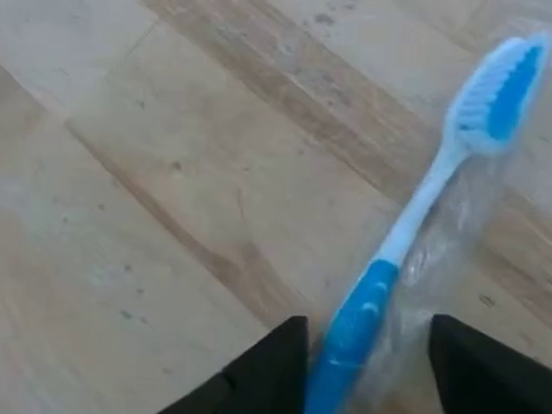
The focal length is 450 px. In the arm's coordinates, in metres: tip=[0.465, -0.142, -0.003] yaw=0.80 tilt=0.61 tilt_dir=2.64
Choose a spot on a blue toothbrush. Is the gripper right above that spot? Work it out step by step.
Blue toothbrush: pixel (435, 180)
Where the gripper would land: (367, 330)
Error right in the picture ≈ 0.018 m
Error up in the picture ≈ 0.037 m
Picture right, in the arm's axes = (cos(yaw), sin(yaw)) = (cos(0.80), sin(0.80)) = (0.697, 0.717)
Picture up, in the arm's axes = (-sin(yaw), cos(yaw)) = (-0.717, 0.697)
Move = error right × picture right + error up × picture up = 0.018 × (0.697, 0.717) + 0.037 × (-0.717, 0.697) = (-0.014, 0.039) m
New position = tip + move = (0.465, -0.142) + (-0.014, 0.039) = (0.451, -0.103) m
Length of the move = √((-0.014)² + 0.039²) = 0.041 m
Lined up (within 0.02 m)? 0.041 ≥ 0.02, so no
